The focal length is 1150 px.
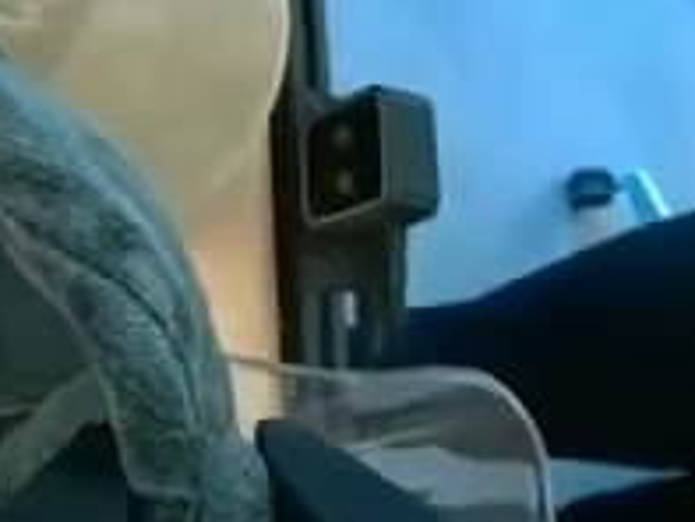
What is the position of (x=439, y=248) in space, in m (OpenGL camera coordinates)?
(0.116, 0.016, -1.660)

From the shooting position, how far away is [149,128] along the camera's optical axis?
1.247 feet

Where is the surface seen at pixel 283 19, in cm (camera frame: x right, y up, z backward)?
(-2.3, 8.4, -40.6)

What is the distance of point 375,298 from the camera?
43.7 centimetres

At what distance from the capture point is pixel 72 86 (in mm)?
362

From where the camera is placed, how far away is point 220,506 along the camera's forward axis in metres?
0.090

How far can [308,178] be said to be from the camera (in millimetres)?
446

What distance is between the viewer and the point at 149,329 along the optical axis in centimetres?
9.5

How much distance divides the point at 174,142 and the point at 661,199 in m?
1.560

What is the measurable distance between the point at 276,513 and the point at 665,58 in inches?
81.90

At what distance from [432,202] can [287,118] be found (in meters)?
0.071

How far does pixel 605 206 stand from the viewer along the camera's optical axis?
6.133ft

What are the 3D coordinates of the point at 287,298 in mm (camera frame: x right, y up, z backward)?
(-24, -14, -447)

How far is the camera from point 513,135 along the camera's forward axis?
1.805 meters

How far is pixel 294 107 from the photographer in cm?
46.0
